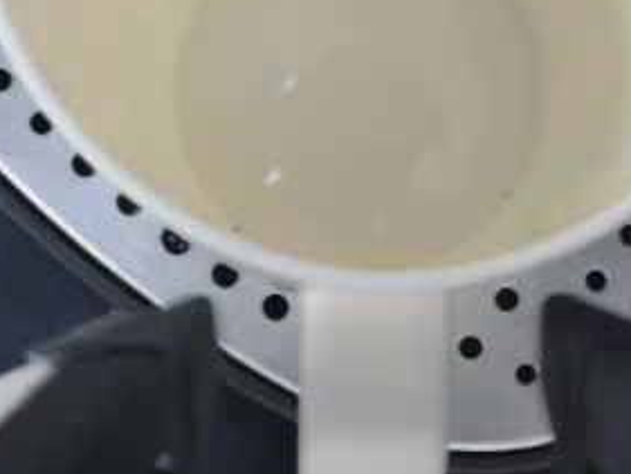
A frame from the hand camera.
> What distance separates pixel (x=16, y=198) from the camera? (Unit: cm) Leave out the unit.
21.8
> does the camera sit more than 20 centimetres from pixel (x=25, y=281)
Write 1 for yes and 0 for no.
1
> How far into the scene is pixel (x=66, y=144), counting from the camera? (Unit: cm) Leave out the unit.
21.7
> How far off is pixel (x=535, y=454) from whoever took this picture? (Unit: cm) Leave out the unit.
21.2
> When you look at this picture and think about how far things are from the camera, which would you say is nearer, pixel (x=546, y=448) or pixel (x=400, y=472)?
pixel (x=400, y=472)
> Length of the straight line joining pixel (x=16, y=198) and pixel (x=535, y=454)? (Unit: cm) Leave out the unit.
8.7
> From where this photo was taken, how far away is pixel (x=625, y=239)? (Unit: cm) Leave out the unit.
22.1
